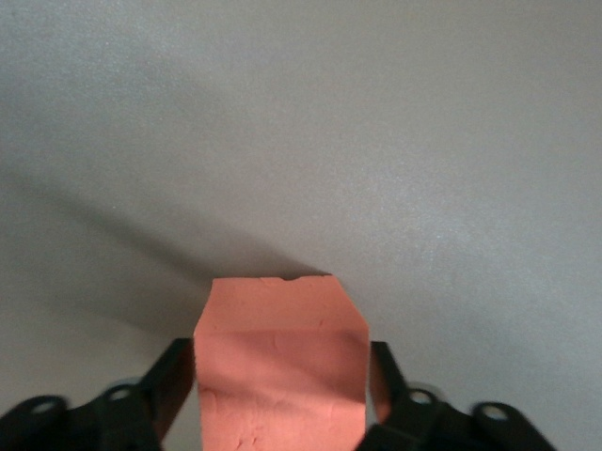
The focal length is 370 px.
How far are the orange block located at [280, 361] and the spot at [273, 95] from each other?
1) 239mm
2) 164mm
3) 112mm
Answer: 3) 112mm
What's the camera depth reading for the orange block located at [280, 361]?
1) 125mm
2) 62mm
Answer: 1) 125mm
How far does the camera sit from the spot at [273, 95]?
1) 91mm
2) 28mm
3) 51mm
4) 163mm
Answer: 4) 163mm
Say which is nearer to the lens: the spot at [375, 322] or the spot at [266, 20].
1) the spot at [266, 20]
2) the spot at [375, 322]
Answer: 1) the spot at [266, 20]
